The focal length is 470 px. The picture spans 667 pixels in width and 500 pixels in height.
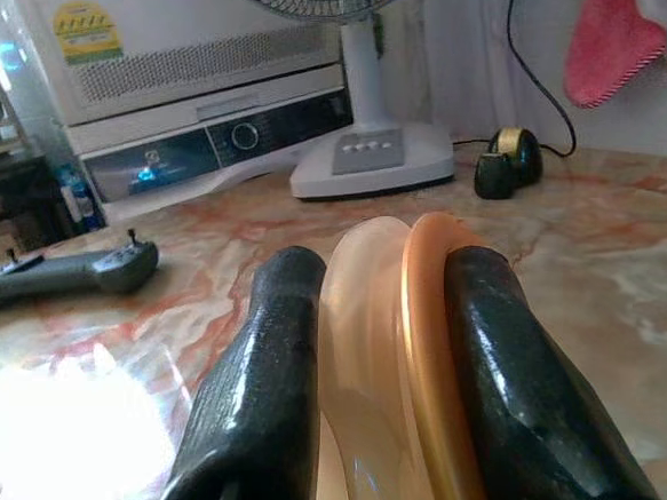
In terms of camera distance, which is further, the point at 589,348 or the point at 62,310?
the point at 62,310

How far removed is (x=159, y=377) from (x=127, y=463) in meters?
0.074

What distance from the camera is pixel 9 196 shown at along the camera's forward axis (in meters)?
0.903

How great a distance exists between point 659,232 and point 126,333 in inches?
18.24

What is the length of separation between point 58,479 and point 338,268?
0.253m

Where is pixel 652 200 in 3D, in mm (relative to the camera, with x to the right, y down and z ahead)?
(314, -48, 447)

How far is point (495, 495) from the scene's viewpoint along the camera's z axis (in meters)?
0.057

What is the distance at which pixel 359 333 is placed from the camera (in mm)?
81

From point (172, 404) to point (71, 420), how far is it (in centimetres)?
6.8

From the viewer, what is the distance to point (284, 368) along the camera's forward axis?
0.062m

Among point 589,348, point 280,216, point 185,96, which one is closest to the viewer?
point 589,348

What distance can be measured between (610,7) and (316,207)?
41.5 centimetres

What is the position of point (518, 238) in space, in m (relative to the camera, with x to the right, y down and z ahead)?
(0.171, -0.010, 0.425)

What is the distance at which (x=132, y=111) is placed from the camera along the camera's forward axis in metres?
0.767

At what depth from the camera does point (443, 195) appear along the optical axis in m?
0.574

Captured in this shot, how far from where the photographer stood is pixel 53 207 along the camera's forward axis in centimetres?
93.9

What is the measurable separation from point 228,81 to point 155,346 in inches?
23.34

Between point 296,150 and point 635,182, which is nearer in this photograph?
point 635,182

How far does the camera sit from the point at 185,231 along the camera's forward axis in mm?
628

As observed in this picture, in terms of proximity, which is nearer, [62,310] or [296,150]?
[62,310]

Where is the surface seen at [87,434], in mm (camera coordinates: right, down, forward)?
(-150, 113, 287)

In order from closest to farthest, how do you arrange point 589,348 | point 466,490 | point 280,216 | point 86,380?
point 466,490 → point 589,348 → point 86,380 → point 280,216

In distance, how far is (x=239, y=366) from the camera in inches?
2.49
